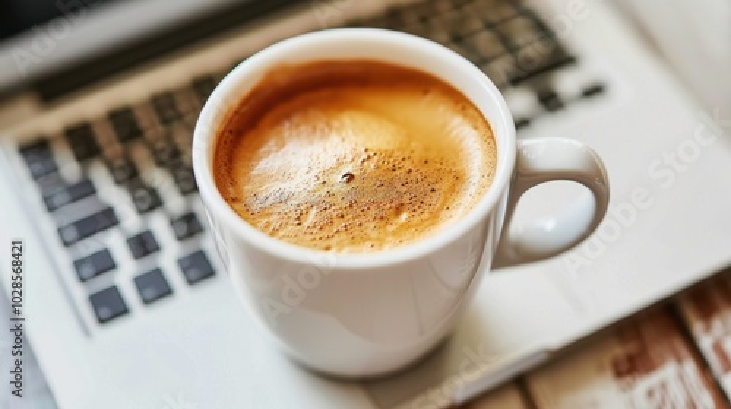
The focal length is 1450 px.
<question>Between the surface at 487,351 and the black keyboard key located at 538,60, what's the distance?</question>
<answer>11.9 centimeters</answer>
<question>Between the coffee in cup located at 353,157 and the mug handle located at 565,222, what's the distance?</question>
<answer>6.6 centimeters</answer>
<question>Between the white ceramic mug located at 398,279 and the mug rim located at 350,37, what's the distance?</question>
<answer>8.1 centimeters</answer>
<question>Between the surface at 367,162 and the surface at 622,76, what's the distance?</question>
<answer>13.4 centimeters</answer>
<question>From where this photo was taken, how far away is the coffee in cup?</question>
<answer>40.9 centimeters</answer>
